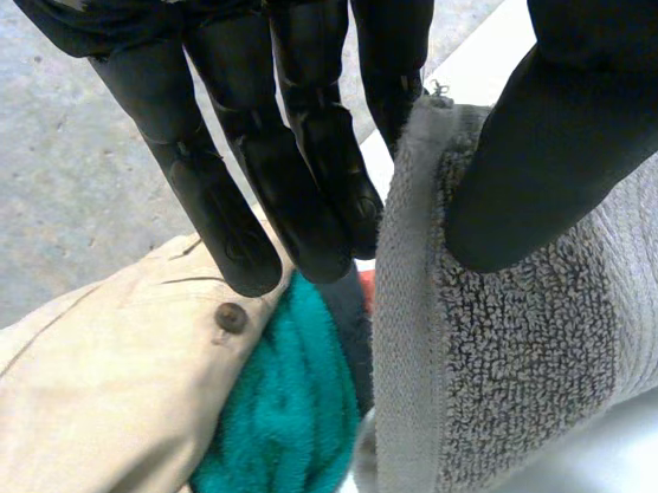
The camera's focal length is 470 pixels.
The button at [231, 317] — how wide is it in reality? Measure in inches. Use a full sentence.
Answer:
Side to side, the width of the button at [231, 317] is about 0.6 inches.
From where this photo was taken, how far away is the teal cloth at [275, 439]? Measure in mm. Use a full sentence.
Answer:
Relative to the camera, the teal cloth at [275, 439] sits at a depth of 223 millimeters.
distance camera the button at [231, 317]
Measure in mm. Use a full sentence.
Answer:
The button at [231, 317] appears at a camera distance of 225 millimeters.
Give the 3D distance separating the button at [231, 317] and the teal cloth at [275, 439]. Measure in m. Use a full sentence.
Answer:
The distance from the button at [231, 317] to the teal cloth at [275, 439] is 0.063 meters.
